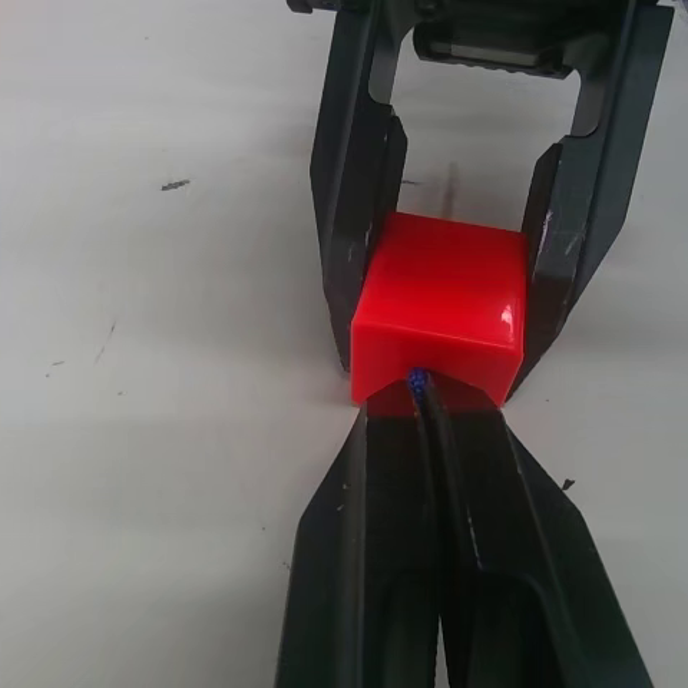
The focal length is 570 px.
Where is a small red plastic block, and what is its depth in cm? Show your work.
Location: (440, 308)
Opposite edges: (358, 308), (524, 313)
Size in pixels = sqrt((524 - 358)**2 + (313 - 308)**2) = 166 px
Real size ~ 2.9 cm
Depth = focal length * real size / size in pixels = 570 * 2.9 / 166 = 10.0 cm
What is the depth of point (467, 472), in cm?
6.7
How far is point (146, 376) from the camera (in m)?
0.119
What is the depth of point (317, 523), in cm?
6.6
